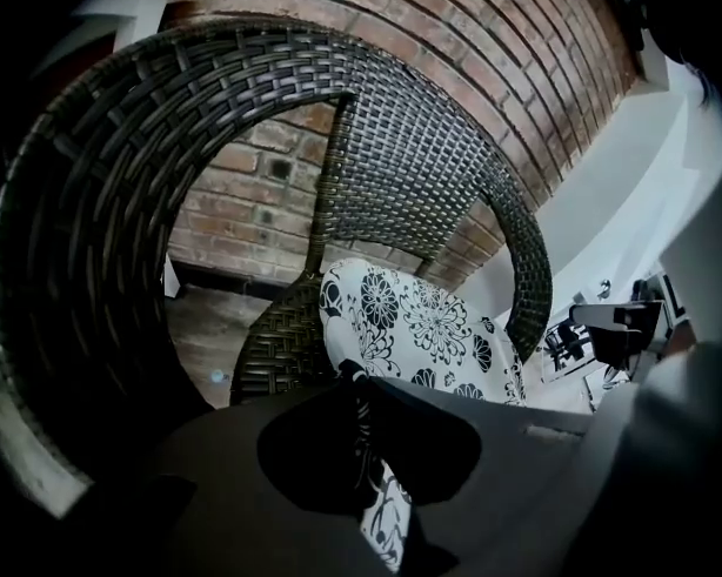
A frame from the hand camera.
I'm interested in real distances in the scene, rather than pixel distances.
Operator: How far do you reckon the spot at pixel <439, 317> is from the spot at pixel <271, 263>? A rough figure will do. Tell me briefly.
Robot: Somewhere around 450 millimeters.
Operator: Which object has the greater depth, the spot at pixel <271, 263> or the spot at pixel <400, 339>? Answer in a sentence.
Robot: The spot at pixel <271, 263> sits farther back.
Operator: the depth at the spot at pixel <425, 302>? A rough figure will do. Tell me briefly.
Robot: 308 millimeters from the camera.
Operator: Estimate depth: the spot at pixel <261, 242>. A rough figure will do. Answer in a sentence.
Robot: The camera is 417 millimeters from the spot at pixel <261, 242>.
Operator: Give me the depth of the spot at pixel <439, 317>. A rough figure will do. Tell me briefly.
Robot: Maybe 298 millimeters.
Operator: Compute the depth of the spot at pixel <446, 347> in camera coordinates. A rough figure will do. Tell me briefly.
Robot: About 257 millimeters.
